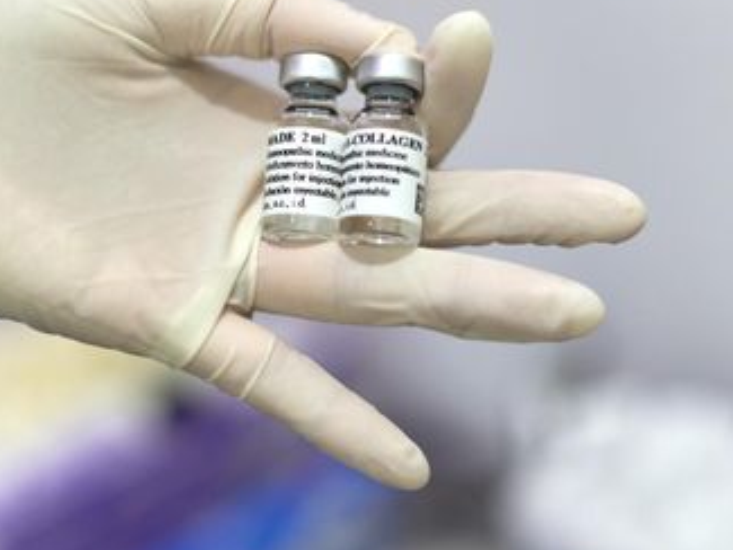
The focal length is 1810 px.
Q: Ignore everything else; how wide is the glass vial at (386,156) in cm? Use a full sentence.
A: For the glass vial at (386,156), the width is 1.5 centimetres.
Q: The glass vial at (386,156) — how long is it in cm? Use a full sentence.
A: Taking its longest dimension, the glass vial at (386,156) measures about 3.6 centimetres.
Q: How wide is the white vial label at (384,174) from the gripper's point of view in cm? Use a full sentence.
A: From the image, the width of the white vial label at (384,174) is estimated at 1.6 centimetres.
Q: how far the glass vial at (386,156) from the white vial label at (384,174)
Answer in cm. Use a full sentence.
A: A string stretched from the glass vial at (386,156) to the white vial label at (384,174) would measure 0.3 centimetres.
